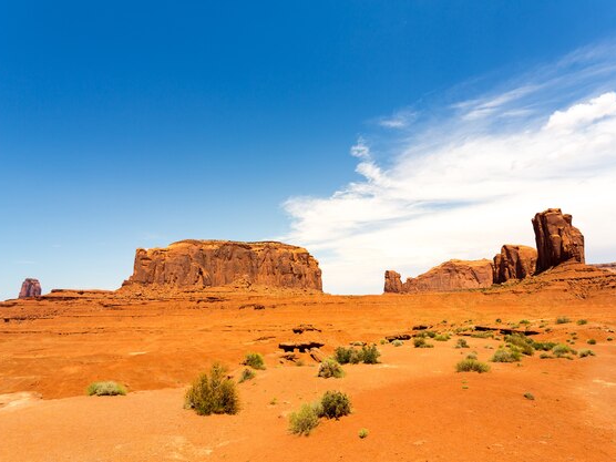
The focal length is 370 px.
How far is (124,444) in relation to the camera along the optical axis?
385 inches

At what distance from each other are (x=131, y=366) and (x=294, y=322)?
103 ft

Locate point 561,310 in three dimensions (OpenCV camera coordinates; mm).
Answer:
(33387, 10590, 49895)

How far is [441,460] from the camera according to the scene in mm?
7349

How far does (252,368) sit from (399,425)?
13.2 m

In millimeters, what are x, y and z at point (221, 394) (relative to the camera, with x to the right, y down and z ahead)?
(-3107, 5857, 13235)

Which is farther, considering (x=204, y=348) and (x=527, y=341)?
(x=204, y=348)

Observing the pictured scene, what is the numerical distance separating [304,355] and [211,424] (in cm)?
1538

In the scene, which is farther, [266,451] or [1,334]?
[1,334]

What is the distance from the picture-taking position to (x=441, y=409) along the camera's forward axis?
10.4 meters

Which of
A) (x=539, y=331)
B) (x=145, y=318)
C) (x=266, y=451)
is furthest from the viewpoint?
(x=145, y=318)

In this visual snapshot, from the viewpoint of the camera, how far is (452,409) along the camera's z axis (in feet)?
34.0

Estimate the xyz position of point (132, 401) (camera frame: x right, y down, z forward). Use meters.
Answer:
(-6.98, 6.79, 14.69)

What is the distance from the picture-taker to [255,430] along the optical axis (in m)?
11.1

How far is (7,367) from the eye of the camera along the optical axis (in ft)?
81.5

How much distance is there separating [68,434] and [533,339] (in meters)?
30.4

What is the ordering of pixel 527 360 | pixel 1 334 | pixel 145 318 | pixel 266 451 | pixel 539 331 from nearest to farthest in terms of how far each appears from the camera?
1. pixel 266 451
2. pixel 527 360
3. pixel 539 331
4. pixel 1 334
5. pixel 145 318

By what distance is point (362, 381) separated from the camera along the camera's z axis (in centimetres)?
1573

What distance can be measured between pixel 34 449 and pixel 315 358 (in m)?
17.3

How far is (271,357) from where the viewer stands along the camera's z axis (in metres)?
25.9

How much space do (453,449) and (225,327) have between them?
145ft

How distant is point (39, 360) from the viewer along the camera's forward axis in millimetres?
27436

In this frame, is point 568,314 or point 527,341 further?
point 568,314
